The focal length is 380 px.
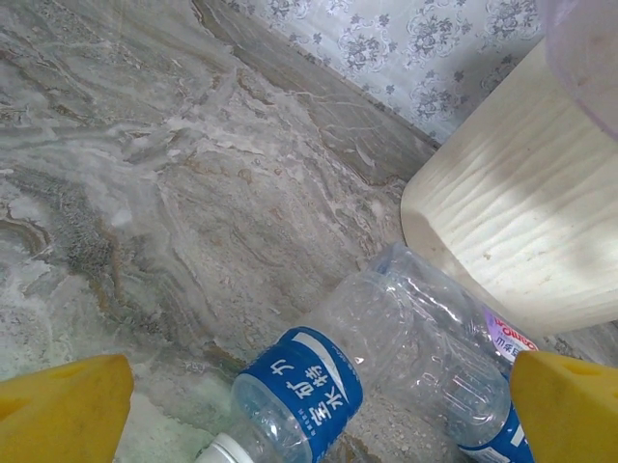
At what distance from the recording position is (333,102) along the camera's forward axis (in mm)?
453

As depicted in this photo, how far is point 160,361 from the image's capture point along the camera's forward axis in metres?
0.225

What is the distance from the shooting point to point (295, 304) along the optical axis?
289mm

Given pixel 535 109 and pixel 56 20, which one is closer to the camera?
pixel 535 109

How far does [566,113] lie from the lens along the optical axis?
0.244 m

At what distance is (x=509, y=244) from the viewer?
11.50 inches

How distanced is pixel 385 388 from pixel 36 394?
0.761 feet

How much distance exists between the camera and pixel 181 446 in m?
0.208

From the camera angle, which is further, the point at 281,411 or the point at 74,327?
the point at 74,327

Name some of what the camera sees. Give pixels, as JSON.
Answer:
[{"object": "clear blue-labelled bottle", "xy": [300, 389]}]

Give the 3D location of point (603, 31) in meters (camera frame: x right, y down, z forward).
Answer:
(0.177, -0.123, 0.229)

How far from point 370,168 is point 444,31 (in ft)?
0.621

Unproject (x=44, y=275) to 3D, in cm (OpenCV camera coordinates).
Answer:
(-15.7, 2.5, 21.8)

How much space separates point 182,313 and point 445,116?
432mm

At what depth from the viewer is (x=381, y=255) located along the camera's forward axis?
1.016 ft

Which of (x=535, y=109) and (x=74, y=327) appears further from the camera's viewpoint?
(x=535, y=109)

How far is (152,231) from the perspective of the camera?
10.35 inches

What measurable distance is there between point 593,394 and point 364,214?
0.313 metres
